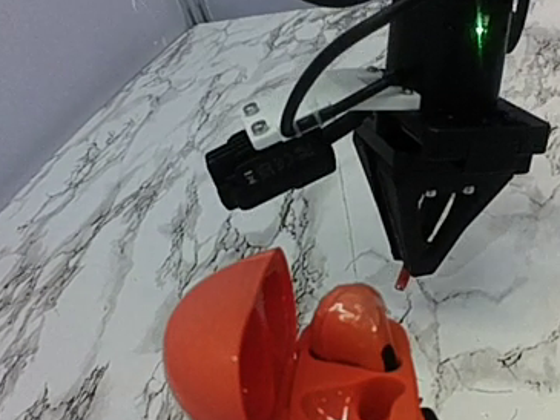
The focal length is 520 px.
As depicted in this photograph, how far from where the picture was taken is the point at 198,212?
43.6cm

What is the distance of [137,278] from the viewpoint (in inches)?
15.83

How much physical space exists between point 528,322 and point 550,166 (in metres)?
0.13

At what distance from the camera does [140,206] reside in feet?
1.55

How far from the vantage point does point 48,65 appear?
2.140 feet

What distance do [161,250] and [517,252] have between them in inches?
10.64

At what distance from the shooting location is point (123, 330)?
0.36 meters

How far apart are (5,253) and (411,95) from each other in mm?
467

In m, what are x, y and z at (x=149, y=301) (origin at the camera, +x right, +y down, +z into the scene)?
(-0.098, 0.068, 0.377)

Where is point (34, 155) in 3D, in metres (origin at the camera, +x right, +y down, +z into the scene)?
(-0.336, -0.067, 0.652)

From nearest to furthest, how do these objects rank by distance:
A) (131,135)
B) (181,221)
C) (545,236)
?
(545,236)
(181,221)
(131,135)

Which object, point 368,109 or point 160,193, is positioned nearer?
point 368,109

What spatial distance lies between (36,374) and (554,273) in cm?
37.1

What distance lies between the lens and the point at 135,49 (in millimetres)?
778

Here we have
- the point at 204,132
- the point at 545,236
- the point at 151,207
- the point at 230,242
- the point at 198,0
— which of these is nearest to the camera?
the point at 545,236

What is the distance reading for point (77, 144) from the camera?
2.072 feet

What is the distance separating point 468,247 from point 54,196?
447mm

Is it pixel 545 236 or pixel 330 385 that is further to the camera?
pixel 545 236

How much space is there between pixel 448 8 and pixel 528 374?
0.18 m

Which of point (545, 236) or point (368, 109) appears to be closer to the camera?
point (368, 109)

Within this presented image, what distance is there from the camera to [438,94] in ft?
0.68

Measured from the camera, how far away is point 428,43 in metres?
0.20

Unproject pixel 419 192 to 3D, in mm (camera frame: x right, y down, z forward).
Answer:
(62, -8, 225)
